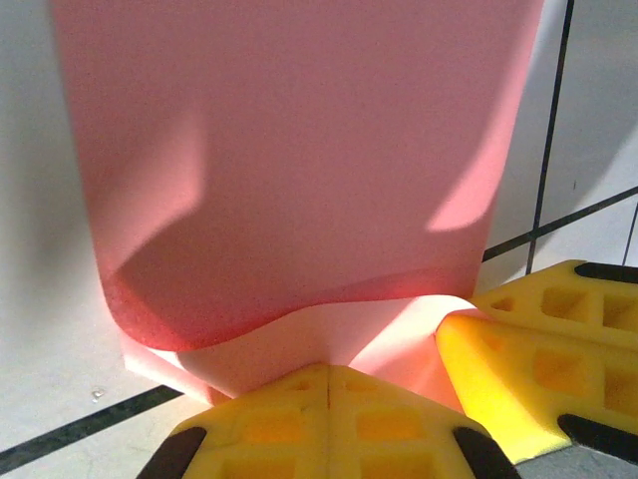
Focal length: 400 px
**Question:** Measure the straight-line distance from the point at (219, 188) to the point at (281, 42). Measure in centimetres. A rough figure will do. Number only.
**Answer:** 3

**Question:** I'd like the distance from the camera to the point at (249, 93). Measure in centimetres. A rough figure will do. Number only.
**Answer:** 7

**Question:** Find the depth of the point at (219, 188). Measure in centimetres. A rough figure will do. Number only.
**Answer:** 7

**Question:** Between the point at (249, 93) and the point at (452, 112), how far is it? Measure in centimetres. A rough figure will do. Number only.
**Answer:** 5

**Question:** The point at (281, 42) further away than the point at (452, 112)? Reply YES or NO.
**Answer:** NO

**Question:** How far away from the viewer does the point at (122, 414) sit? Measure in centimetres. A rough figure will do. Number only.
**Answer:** 7

